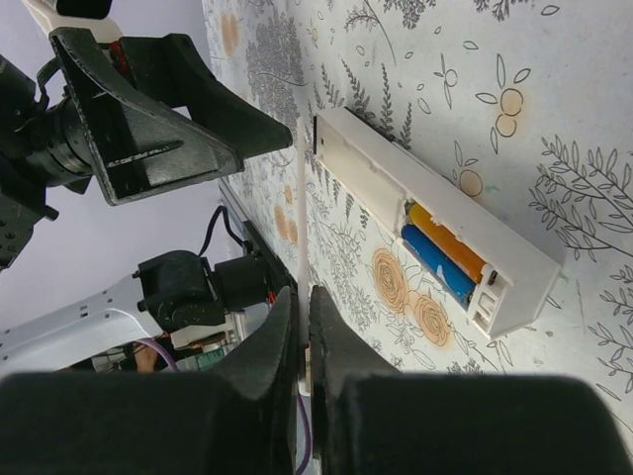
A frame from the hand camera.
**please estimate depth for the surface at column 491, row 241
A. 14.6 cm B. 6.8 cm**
A

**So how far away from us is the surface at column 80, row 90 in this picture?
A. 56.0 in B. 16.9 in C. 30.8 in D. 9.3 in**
D

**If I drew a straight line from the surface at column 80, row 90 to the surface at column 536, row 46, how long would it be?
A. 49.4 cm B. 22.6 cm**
B

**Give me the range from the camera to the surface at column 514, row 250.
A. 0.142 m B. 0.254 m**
A

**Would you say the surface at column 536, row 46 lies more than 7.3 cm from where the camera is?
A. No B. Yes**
B

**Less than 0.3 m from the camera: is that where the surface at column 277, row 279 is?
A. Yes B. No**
B

